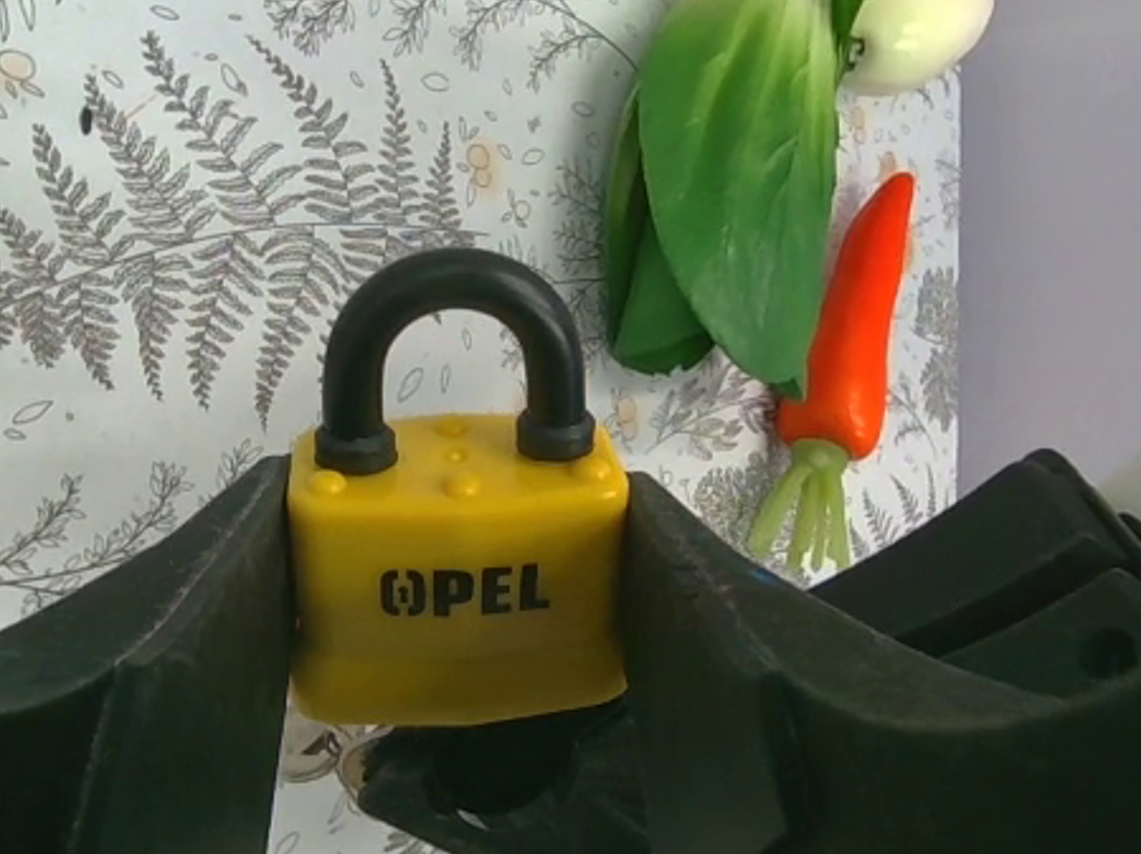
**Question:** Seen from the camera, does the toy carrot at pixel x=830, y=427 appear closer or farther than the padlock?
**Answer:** farther

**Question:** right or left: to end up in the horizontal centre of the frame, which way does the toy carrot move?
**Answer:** left

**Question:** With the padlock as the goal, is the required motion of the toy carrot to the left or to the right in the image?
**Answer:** left

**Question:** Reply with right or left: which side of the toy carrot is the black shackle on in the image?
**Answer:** left

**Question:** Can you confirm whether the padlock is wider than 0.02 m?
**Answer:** yep

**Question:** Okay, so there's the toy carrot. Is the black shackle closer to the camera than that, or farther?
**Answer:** closer

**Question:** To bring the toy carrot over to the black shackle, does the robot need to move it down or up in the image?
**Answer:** up

